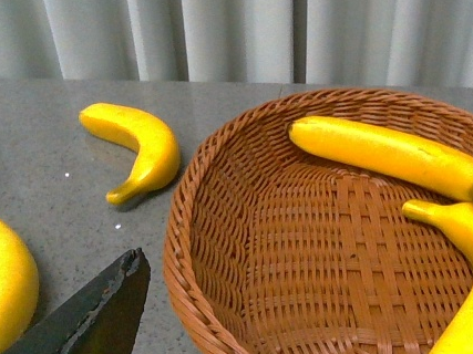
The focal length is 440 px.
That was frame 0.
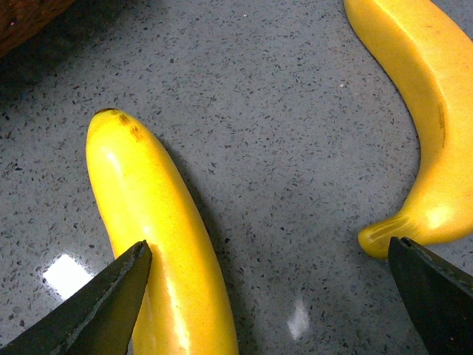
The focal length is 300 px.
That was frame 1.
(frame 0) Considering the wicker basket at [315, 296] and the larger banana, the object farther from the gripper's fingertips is the larger banana.
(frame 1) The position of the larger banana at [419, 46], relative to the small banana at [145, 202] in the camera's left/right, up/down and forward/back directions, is 14 centimeters right, 8 centimeters up and 5 centimeters forward.
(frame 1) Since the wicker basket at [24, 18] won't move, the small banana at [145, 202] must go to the left in the image to meet it.
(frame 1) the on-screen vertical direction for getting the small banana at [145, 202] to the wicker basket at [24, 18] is up
